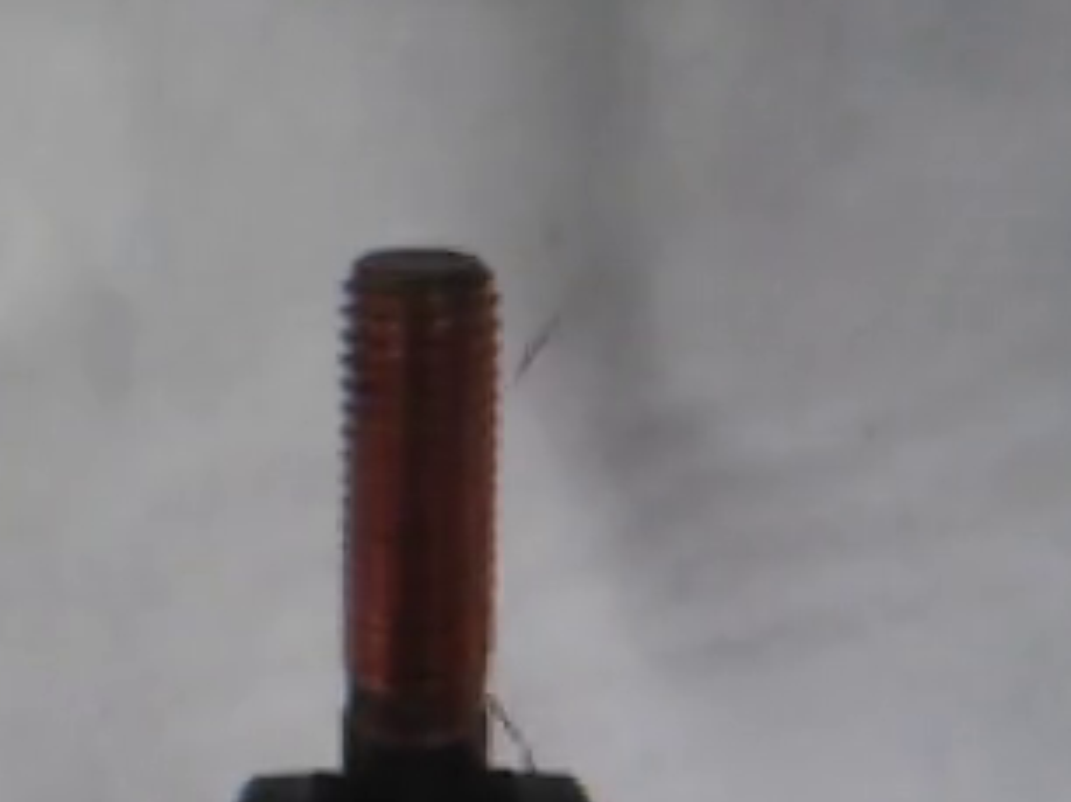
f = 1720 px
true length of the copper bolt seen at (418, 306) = 30mm
